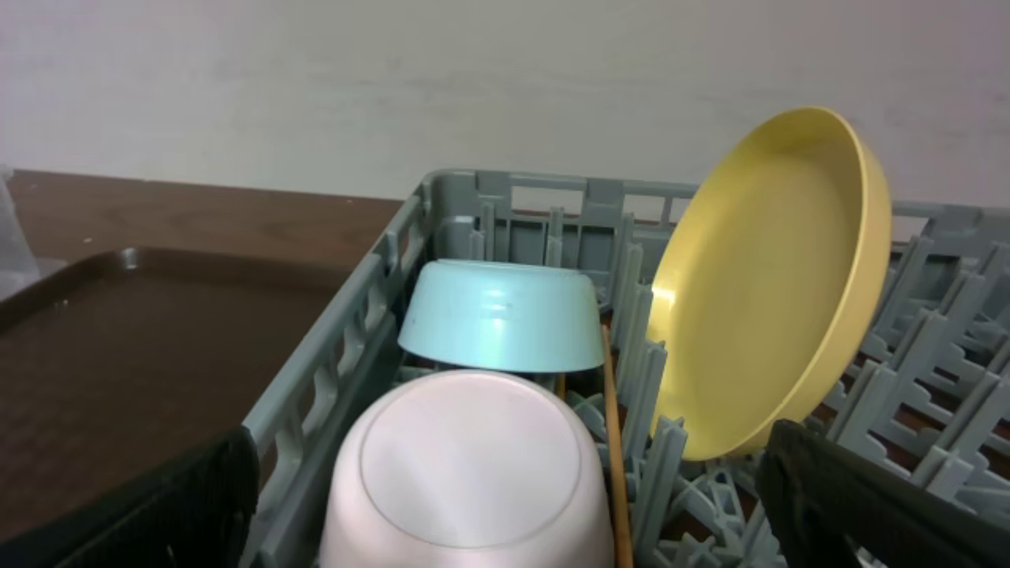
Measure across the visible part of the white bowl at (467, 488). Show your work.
Real span ≈ 9.5 cm
Opposite edges: (335, 469), (600, 469)
Span in the image = 600 - 335 = 265 px
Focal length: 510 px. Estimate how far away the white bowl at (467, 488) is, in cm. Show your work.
Depth = focal length · real span / span in the image = 510 · 9.5 / 265 = 18.3 cm
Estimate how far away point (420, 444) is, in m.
0.190
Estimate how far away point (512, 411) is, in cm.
20.6
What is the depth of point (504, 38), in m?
0.531
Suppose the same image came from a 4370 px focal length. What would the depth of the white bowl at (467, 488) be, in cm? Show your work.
Depth = focal length · real span / span in the image = 4370 · 9.5 / 265 = 156.7 cm
